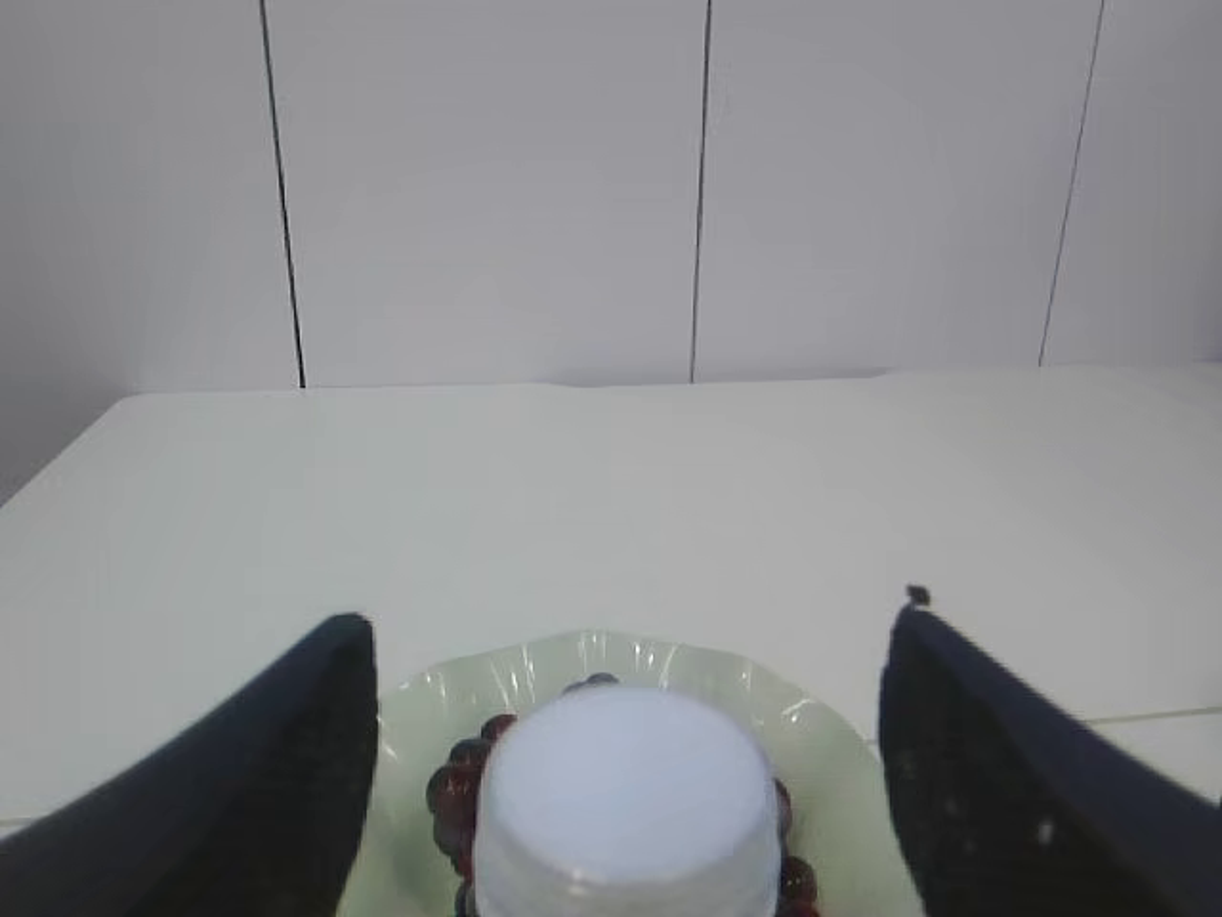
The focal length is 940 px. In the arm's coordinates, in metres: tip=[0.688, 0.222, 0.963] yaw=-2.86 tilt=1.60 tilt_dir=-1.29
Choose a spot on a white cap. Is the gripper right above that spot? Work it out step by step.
White cap: at (627, 799)
Spot straight below the gripper: (625, 752)
Gap right in the picture ≈ 0.001 m
Gap up in the picture ≈ -0.009 m
Picture right, in the arm's axes = (cos(yaw), sin(yaw)) = (cos(-2.86), sin(-2.86)) = (-0.961, -0.278)
Picture up, in the arm's axes = (-sin(yaw), cos(yaw)) = (0.278, -0.961)
Move = gap right · picture right + gap up · picture up = 0.001 · (-0.961, -0.278) + (-0.009) · (0.278, -0.961) = (-0.003, 0.008) m
Target = tip + move = (0.688, 0.222) + (-0.003, 0.008) = (0.685, 0.230) m
Distance to move = √((-0.003)² + 0.008²) = 0.009 m
Lined up (within 0.02 m)? 0.009 < 0.02, so yes
